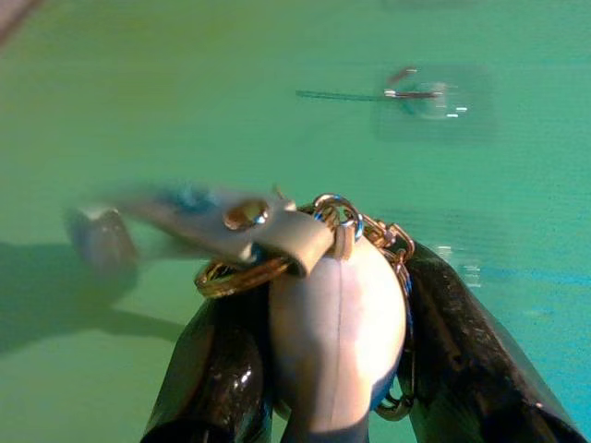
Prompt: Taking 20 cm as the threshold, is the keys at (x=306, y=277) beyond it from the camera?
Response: No

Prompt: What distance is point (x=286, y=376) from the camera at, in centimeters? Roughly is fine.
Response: About 6 cm

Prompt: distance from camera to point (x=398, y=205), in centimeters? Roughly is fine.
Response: About 18 cm

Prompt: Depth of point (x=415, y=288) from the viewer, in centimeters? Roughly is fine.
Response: About 7 cm

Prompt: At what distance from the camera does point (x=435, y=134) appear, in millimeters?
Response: About 194 mm

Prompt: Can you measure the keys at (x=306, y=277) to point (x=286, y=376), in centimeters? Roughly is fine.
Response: About 2 cm

